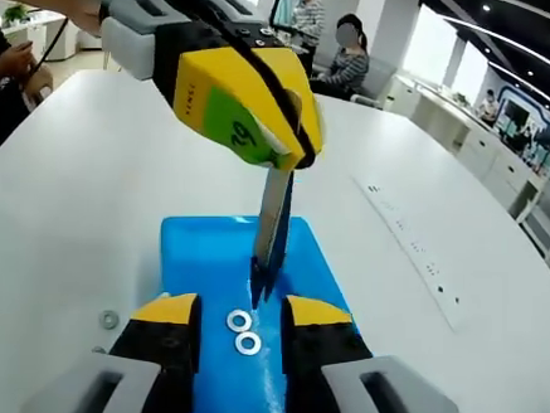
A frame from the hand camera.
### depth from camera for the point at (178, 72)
7.6 centimetres

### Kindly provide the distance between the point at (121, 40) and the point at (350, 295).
26.9 centimetres

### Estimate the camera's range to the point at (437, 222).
40.7 centimetres

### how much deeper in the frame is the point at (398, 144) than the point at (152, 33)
58.1 centimetres

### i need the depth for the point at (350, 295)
25.1 centimetres

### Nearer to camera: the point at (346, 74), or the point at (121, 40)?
the point at (121, 40)

